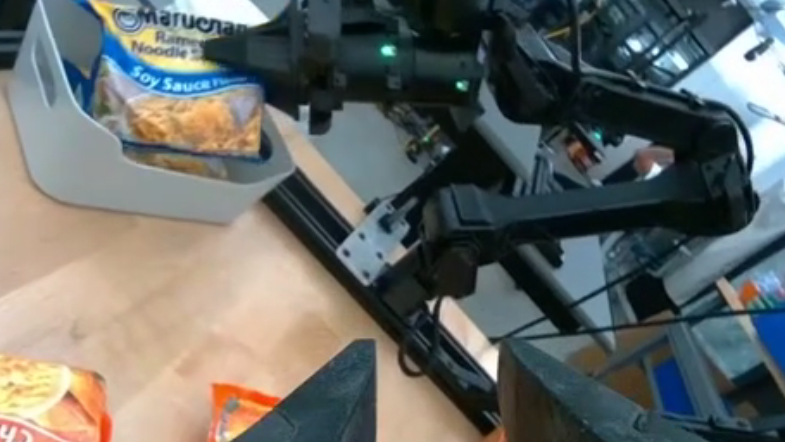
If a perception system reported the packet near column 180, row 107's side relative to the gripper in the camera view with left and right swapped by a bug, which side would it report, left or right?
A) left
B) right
B)
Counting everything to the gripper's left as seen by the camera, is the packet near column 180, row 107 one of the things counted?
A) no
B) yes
B)
